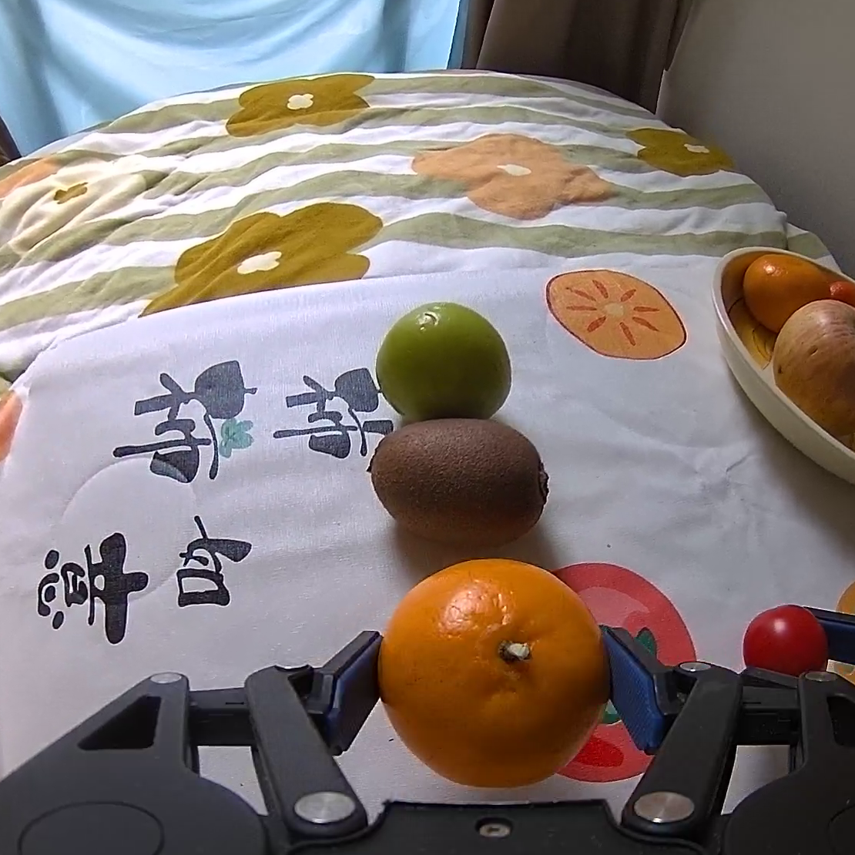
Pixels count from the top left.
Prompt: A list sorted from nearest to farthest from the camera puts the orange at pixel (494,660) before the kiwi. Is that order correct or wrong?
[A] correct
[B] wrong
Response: A

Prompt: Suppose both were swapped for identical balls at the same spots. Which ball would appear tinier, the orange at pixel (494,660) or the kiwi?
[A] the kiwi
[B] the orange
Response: A

